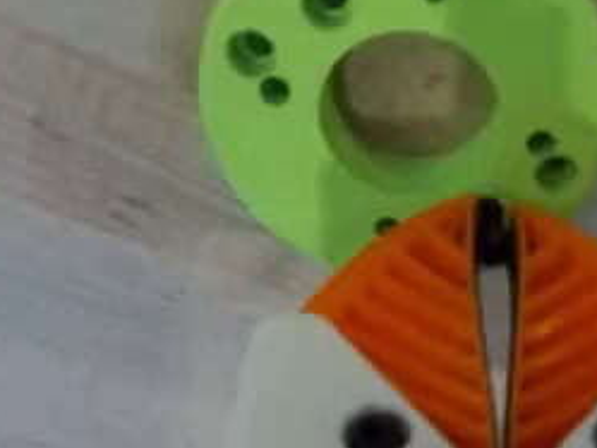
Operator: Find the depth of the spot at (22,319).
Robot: The photo places the spot at (22,319) at a depth of 10.1 in.
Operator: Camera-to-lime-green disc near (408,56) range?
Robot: The z-distance from the camera to the lime-green disc near (408,56) is 7.6 in.
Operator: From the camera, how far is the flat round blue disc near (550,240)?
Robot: I can't tell, because I don't see any flat round blue disc.
